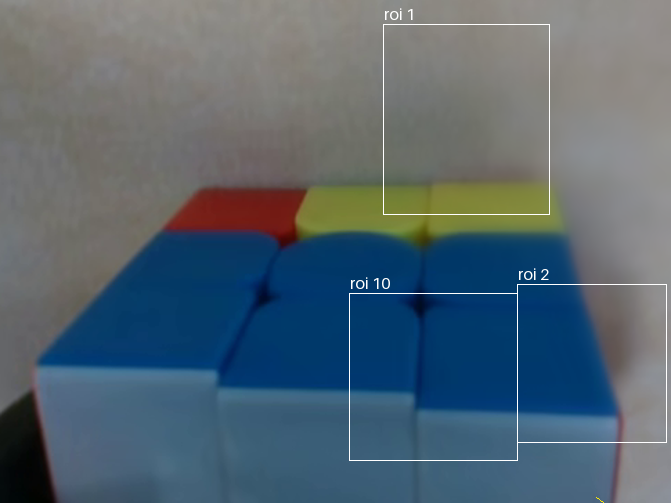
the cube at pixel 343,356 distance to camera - 9.4 centimetres.
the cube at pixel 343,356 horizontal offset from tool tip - Left: 0.7 centimetres.
